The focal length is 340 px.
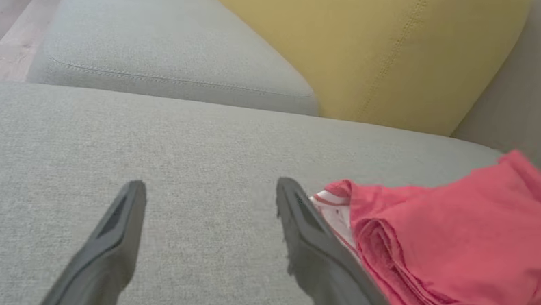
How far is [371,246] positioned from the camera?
0.24m

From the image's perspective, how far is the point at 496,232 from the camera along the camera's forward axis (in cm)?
26.0

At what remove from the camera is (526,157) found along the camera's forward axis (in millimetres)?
754

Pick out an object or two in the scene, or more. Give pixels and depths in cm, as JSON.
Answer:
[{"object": "yellow backrest", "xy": [372, 16], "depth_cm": 68.7}, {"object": "garment", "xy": [454, 248], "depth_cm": 24.7}]

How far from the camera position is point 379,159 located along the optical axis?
1.391 feet

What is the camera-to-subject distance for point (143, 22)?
66.0 centimetres

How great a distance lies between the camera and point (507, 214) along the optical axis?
276mm

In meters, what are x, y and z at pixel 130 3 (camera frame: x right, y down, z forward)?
(-0.331, -0.357, 0.759)

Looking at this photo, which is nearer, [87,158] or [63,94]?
[87,158]

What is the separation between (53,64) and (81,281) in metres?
0.55

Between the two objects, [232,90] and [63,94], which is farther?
[232,90]

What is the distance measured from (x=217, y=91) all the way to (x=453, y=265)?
46.2 cm

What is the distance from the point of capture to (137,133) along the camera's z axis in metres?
0.30

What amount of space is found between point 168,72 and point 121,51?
0.09 m

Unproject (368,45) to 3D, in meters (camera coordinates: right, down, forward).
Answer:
(0.186, -0.206, 0.693)

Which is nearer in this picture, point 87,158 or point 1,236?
point 1,236

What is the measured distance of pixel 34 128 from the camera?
261 mm

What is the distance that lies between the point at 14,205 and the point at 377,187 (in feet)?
0.87
